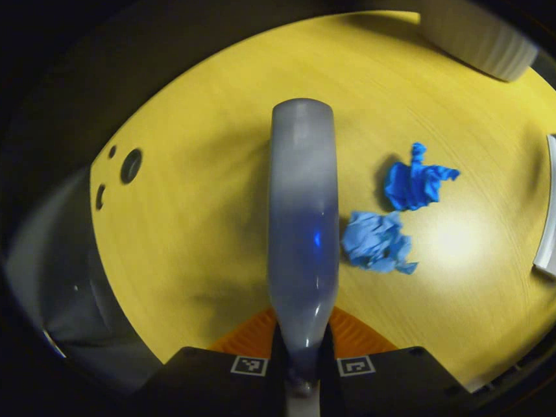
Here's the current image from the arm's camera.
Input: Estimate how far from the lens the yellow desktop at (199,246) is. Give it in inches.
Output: 6.8 inches
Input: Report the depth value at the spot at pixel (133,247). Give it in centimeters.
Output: 19.6 centimeters
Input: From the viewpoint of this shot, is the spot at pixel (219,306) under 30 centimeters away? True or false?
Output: true
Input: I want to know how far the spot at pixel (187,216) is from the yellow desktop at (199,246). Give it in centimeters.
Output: 3.4 centimeters
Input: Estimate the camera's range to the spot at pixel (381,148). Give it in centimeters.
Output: 14.0 centimeters
